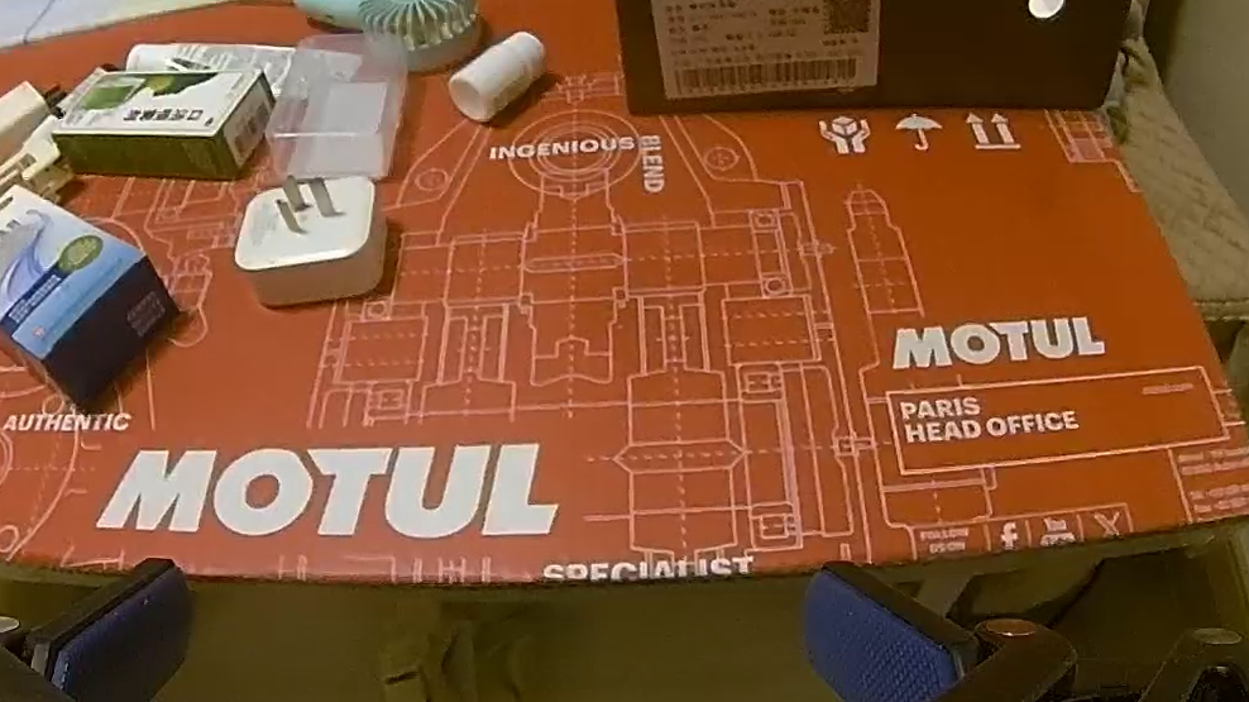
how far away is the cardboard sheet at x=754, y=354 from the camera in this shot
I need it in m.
0.342
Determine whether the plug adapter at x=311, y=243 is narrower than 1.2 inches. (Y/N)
N
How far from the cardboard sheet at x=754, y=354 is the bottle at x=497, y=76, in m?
0.187
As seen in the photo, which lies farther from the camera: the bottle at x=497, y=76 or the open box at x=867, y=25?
bottle
